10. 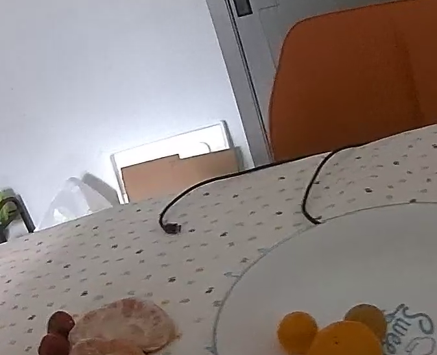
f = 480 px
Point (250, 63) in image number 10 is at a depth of 1.70 metres.
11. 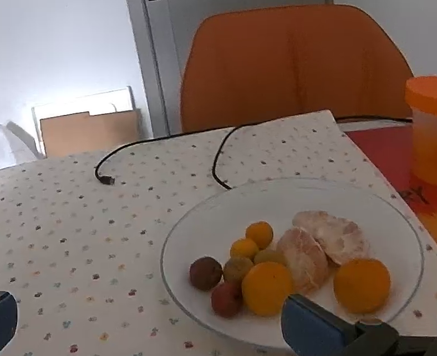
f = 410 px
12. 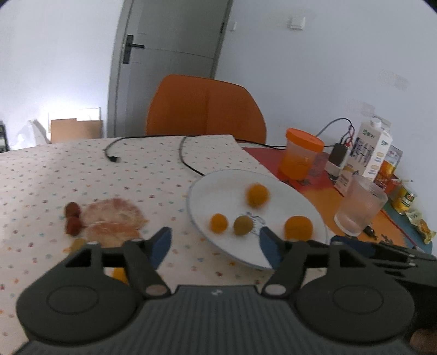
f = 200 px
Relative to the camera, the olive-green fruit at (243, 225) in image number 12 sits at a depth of 0.26 metres.
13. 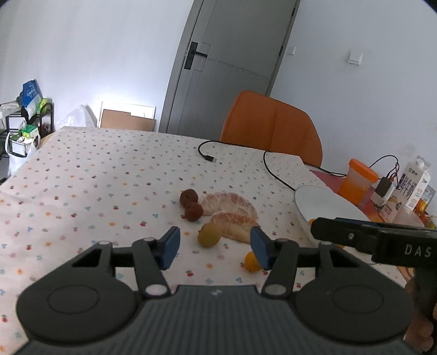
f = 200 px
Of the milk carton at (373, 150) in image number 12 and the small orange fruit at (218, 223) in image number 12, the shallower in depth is the small orange fruit.
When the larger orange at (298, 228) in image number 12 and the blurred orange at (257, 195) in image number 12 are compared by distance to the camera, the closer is the larger orange.
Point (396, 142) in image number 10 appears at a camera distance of 0.53 metres.
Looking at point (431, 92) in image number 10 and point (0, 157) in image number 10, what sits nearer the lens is point (431, 92) in image number 10.
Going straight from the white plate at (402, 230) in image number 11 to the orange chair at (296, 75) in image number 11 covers 0.55 metres.
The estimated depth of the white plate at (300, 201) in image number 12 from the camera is 0.32 metres.
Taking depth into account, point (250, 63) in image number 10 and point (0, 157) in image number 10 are 1.11 metres apart.
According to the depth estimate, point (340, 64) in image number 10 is 0.72 metres from the camera.
